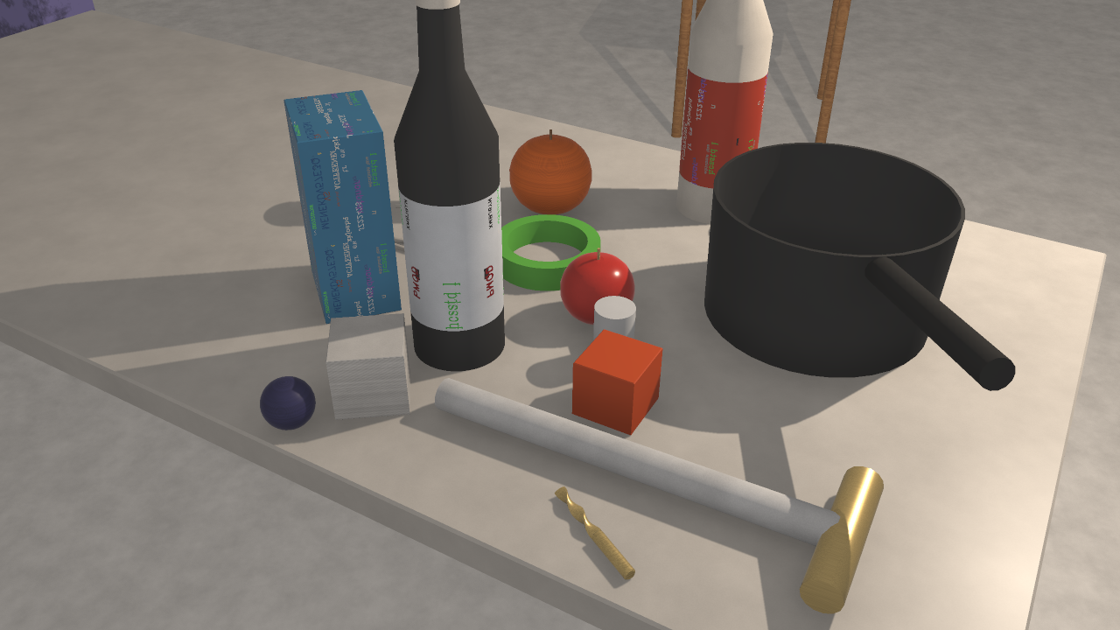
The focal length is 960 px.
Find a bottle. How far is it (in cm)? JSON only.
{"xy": [450, 203], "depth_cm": 68.7}
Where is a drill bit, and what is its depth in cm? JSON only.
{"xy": [598, 536], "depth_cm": 62.0}
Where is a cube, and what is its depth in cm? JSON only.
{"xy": [616, 381], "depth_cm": 69.1}
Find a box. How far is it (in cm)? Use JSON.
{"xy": [345, 203], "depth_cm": 77.0}
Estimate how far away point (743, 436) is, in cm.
71.3
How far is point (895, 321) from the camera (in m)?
0.746
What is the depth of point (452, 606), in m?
1.324
